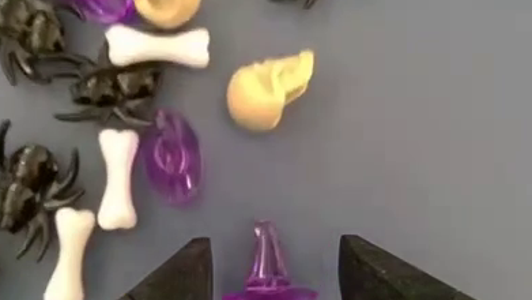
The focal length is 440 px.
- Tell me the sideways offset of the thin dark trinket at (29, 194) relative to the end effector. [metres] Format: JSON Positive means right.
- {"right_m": -0.060}
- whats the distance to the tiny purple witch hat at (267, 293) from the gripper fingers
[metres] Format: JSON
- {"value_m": 0.007}
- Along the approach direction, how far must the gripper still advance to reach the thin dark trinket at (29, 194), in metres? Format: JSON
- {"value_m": 0.005}
